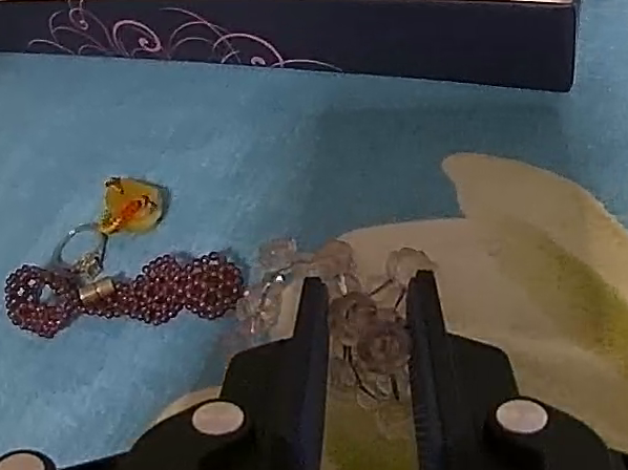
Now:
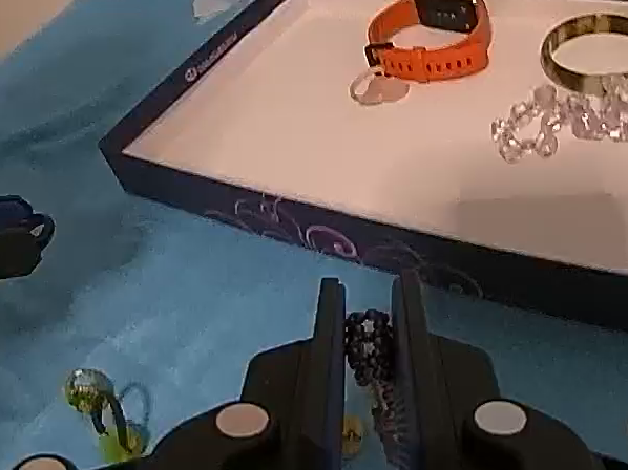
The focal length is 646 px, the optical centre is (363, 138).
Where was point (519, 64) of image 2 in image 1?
out of view
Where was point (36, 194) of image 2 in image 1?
out of view
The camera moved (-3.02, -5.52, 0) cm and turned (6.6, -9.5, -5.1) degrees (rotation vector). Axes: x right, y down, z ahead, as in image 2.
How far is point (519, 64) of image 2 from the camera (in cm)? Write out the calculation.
Match in image 1: out of view, so can't triangulate
Depth by eye: about 31.8 cm
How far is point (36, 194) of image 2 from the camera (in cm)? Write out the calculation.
Match in image 1: out of view, so can't triangulate
Depth by eye: about 33.9 cm
